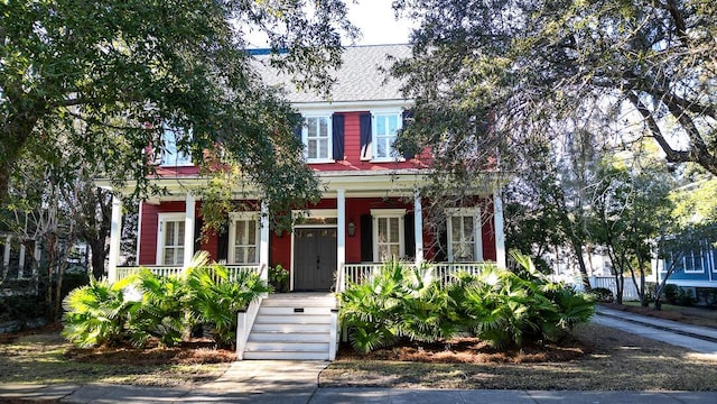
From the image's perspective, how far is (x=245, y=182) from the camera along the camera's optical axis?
1067 cm

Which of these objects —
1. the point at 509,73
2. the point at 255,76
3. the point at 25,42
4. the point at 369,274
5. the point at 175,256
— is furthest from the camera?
the point at 175,256

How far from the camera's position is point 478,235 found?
14078mm

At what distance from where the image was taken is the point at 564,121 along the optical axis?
7.10 m

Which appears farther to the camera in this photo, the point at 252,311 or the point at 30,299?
the point at 30,299

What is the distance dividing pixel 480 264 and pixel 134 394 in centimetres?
809

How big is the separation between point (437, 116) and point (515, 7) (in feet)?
8.48

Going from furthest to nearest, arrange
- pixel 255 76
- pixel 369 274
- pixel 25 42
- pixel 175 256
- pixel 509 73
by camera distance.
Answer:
pixel 175 256
pixel 369 274
pixel 255 76
pixel 509 73
pixel 25 42

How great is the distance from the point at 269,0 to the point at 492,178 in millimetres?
5439

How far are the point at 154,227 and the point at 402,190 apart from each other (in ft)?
26.9

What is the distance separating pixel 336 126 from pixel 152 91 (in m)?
9.51

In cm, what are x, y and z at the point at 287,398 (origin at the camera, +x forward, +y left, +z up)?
(667, 100, -276)

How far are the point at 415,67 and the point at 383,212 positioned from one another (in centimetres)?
548

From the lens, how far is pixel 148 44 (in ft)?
20.3

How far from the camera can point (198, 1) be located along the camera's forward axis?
6.41 m

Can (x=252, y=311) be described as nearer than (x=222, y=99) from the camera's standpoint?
No

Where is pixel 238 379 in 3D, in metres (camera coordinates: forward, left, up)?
(7.89, 2.00, -2.95)

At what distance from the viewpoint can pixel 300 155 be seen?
1133 centimetres

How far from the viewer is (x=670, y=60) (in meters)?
6.28

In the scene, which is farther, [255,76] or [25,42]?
[255,76]

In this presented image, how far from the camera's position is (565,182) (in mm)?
9875

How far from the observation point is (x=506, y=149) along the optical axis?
8031 millimetres

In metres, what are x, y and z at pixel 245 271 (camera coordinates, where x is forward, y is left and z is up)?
(12.01, 2.85, -1.74)
